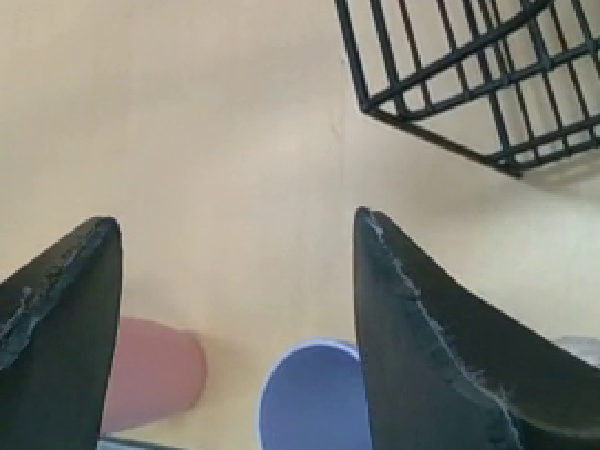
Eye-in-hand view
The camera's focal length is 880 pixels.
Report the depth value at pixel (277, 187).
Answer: That's 58.4 cm.
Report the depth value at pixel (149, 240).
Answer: That's 64.8 cm.
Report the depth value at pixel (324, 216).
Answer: That's 56.0 cm.
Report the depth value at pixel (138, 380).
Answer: That's 53.7 cm.
